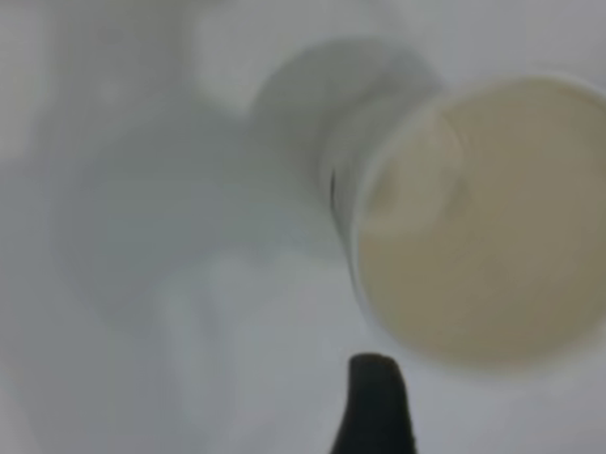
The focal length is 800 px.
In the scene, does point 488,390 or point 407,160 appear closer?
point 407,160

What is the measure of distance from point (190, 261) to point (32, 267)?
6.6 cm

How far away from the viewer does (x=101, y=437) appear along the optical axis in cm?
35.9

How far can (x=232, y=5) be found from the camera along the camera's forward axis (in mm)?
321

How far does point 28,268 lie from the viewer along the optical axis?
336 mm

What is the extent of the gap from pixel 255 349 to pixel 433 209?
0.334 ft

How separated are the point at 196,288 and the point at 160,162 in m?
0.058

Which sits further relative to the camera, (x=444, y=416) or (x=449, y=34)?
(x=444, y=416)

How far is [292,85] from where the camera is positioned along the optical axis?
1.090 ft

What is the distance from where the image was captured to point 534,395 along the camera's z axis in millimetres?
384

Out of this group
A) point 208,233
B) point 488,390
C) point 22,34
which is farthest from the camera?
point 488,390

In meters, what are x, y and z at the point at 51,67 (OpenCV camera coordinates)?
(-0.099, -0.063, 0.317)

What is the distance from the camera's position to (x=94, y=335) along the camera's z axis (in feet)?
1.139

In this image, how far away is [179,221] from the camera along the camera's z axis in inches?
13.39

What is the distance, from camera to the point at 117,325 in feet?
1.140

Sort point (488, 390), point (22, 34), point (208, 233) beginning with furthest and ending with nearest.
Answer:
point (488, 390), point (208, 233), point (22, 34)

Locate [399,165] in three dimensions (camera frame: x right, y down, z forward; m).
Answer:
(0.040, -0.025, 0.329)

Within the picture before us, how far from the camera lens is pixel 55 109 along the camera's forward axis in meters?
0.321

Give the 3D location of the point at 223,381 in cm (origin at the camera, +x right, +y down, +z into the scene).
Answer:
(-3.6, 7.0, 36.1)

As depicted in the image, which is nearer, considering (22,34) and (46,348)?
(22,34)

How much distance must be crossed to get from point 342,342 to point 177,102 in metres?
0.130

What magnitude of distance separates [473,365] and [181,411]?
16.6cm

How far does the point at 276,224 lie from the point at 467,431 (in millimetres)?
138
